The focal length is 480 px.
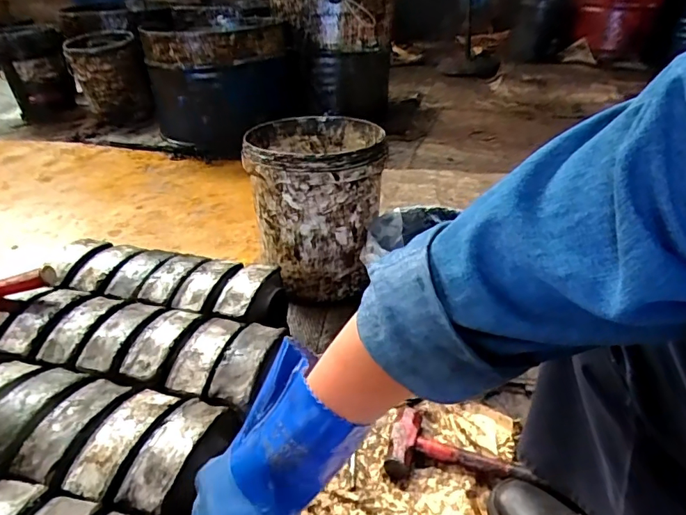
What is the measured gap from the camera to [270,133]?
105.3cm

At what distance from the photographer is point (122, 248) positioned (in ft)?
3.038

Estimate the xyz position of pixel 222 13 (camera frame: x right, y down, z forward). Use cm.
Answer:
(-43.7, -88.2, 173.7)

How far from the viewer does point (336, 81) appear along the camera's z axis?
1717mm

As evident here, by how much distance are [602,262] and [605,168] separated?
46mm

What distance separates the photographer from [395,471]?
723mm

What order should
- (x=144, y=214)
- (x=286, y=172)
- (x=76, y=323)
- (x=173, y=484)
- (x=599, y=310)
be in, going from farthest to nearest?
(x=144, y=214) > (x=286, y=172) > (x=76, y=323) > (x=173, y=484) > (x=599, y=310)

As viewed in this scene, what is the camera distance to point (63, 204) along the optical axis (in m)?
1.414

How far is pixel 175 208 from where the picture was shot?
4.618 feet

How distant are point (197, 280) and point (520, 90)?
164.3cm

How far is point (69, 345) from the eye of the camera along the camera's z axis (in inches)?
28.54

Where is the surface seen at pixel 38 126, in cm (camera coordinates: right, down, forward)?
(-127.1, -54.8, 200.6)

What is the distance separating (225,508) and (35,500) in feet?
0.911

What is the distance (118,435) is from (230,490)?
26.3 cm

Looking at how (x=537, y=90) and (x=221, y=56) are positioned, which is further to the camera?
(x=537, y=90)

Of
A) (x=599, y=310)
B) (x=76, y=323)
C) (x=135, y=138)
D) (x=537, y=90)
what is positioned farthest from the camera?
(x=537, y=90)

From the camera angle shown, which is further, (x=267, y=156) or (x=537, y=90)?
(x=537, y=90)

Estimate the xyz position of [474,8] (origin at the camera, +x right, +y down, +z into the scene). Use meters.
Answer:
(0.605, -1.147, 2.215)

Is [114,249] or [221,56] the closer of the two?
[114,249]

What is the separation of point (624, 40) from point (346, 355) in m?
2.208

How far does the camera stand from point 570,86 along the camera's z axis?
197.4 centimetres

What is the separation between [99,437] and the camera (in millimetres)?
585

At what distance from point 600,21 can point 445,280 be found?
2.252 meters
